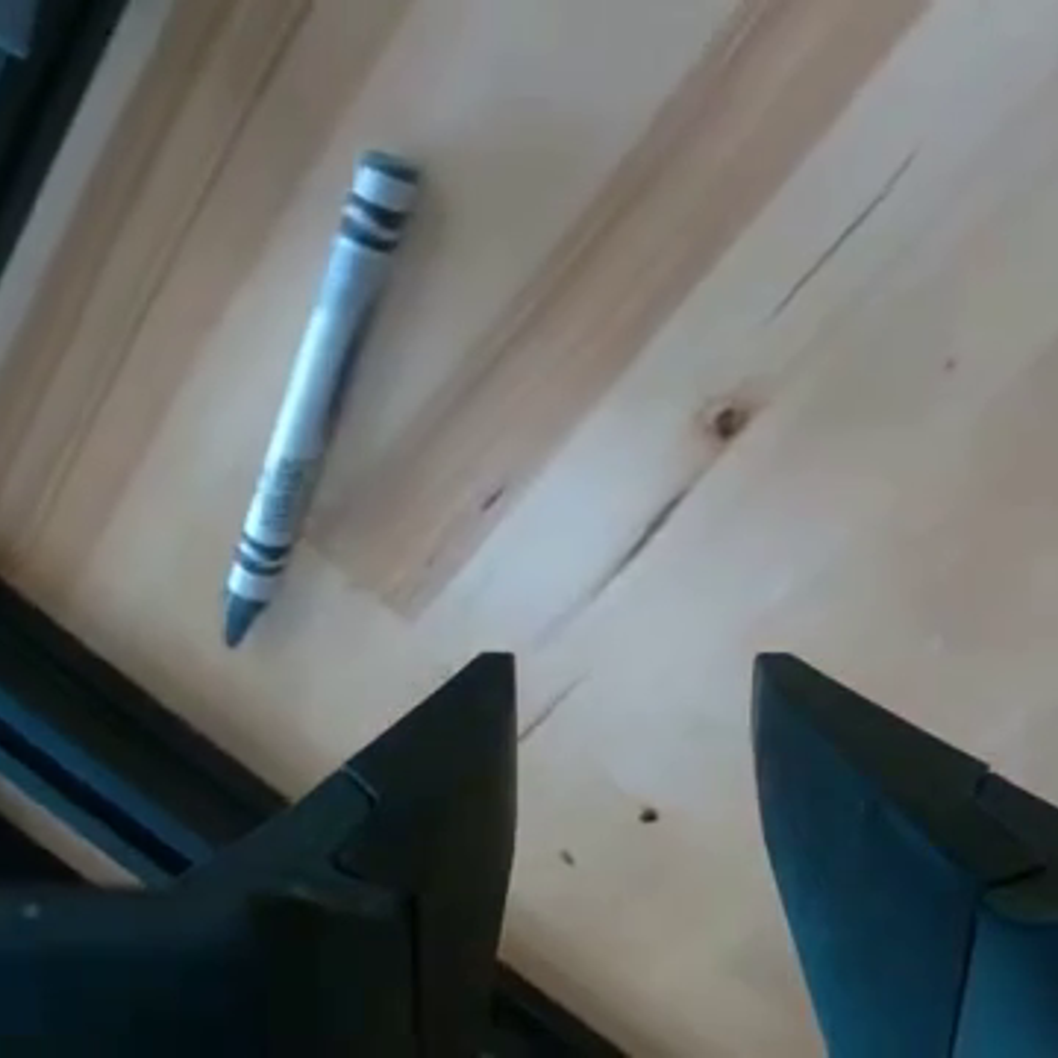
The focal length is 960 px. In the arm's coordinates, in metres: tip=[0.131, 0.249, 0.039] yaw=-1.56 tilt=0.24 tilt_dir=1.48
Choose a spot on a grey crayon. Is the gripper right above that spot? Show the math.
Grey crayon: at (386, 180)
Where the gripper would land: (694, 558)
Gap right in the picture ~ -0.047 m
Gap up in the picture ~ 0.059 m
Picture right, in the arm's axes = (cos(yaw), sin(yaw)) = (cos(-1.56), sin(-1.56)) = (0.011, -1.000)
Picture up, in the arm's axes = (-sin(yaw), cos(yaw)) = (1.000, 0.011)
Move = gap right * picture right + gap up * picture up = -0.047 * (0.011, -1.000) + 0.059 * (1.000, 0.011) = (0.058, 0.048) m
New position = tip + move = (0.131, 0.249) + (0.058, 0.048) = (0.189, 0.297) m
Length of the move = sqrt(0.058**2 + 0.048**2) = 0.075 m
Lined up (within 0.02 m)? 0.075 >= 0.02, so no
